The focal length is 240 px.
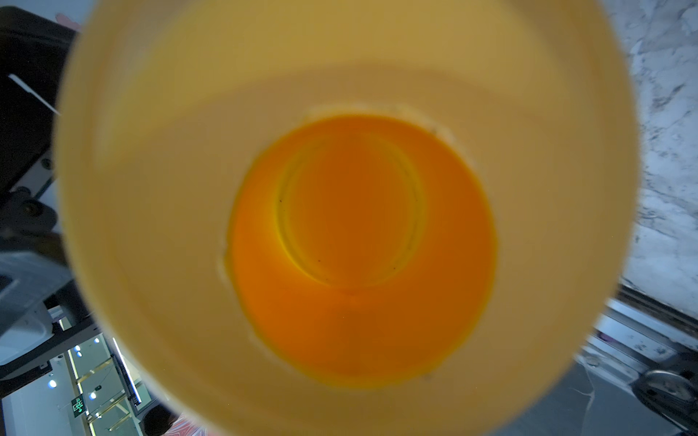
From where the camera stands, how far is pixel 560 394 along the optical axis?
0.304m

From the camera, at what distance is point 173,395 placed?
0.085 m

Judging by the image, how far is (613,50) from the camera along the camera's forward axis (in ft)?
0.535

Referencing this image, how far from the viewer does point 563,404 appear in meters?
0.307

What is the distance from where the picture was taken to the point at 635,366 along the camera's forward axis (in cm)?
24.3

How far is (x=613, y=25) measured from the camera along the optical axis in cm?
16.8

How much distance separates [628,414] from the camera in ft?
0.860
